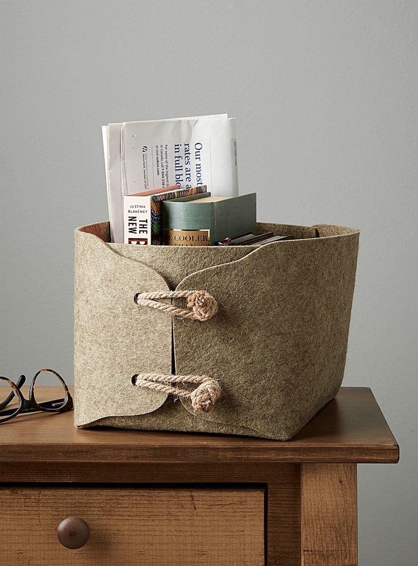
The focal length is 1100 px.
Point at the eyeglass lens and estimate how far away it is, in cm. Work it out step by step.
Location: (49, 390)
Edges: (41, 370), (56, 408)
Apparent span = sqrt((56 - 41)**2 + (408 - 370)**2) = 41 px
Actual span ~ 5.5 cm
Distance = focal length * actual span / apparent span = 1100 * 5.5 / 41 = 147.6 cm
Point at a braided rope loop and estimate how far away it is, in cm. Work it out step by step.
Location: (194, 396)
Edges: (133, 377), (219, 396)
Apparent span = sqrt((219 - 133)**2 + (396 - 377)**2) = 88 px
Actual span ~ 9.8 cm
Distance = focal length * actual span / apparent span = 1100 * 9.8 / 88 = 122.5 cm
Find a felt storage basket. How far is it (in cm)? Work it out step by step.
Location: (224, 345)
Edges: (74, 347), (349, 315)
Apparent span = sqrt((349 - 74)**2 + (347 - 315)**2) = 277 px
Actual span ~ 31.0 cm
Distance = focal length * actual span / apparent span = 1100 * 31.0 / 277 = 123.1 cm
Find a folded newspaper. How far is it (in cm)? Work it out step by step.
Location: (168, 158)
Edges: (106, 173), (235, 142)
Apparent span = sqrt((235 - 106)**2 + (173 - 142)**2) = 133 px
Actual span ~ 16.6 cm
Distance = focal length * actual span / apparent span = 1100 * 16.6 / 133 = 137.3 cm
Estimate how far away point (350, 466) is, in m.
1.242
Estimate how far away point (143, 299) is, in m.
1.230
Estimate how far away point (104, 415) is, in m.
1.272
